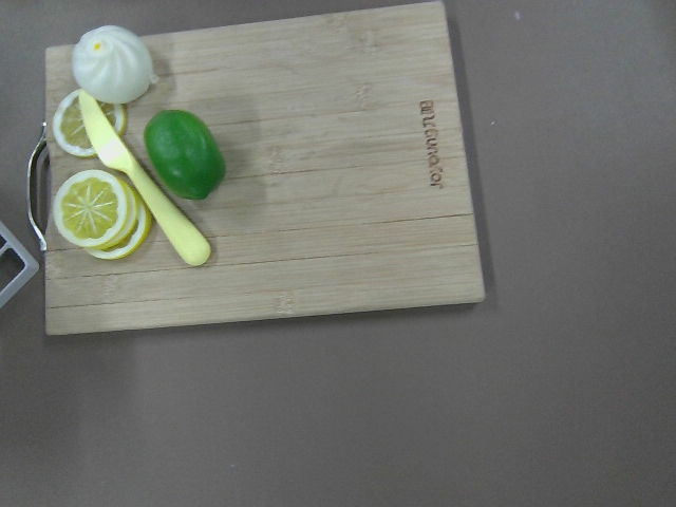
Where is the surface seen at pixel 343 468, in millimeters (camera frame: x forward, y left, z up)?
(356, -4, -154)

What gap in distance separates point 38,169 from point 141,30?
14.7cm

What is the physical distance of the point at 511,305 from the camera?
0.364 m

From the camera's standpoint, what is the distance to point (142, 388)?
37.6 cm

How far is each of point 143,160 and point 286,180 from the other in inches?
4.56

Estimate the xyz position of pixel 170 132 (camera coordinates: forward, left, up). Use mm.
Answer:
(340, 116, 86)

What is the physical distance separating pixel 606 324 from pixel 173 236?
324 mm

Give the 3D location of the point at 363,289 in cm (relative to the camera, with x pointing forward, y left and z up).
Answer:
(36.0, -1.9, -2.5)

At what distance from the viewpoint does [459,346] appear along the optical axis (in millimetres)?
362

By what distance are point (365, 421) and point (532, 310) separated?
0.148m

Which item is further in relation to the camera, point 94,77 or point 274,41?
point 274,41

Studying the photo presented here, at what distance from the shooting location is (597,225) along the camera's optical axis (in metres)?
0.368

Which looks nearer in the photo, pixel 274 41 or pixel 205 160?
pixel 205 160

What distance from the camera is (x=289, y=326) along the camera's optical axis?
1.228 ft

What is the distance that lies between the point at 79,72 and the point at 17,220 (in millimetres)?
135

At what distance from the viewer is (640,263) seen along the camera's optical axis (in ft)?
1.186

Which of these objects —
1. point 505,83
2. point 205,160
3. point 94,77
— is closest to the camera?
point 205,160

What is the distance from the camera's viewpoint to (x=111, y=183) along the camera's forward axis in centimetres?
36.9

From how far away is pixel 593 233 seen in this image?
0.367m

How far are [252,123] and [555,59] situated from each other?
0.803 ft

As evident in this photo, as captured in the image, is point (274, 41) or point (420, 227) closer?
point (420, 227)

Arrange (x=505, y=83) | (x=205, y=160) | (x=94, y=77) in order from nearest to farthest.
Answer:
(x=205, y=160), (x=94, y=77), (x=505, y=83)

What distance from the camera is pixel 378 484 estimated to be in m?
0.353
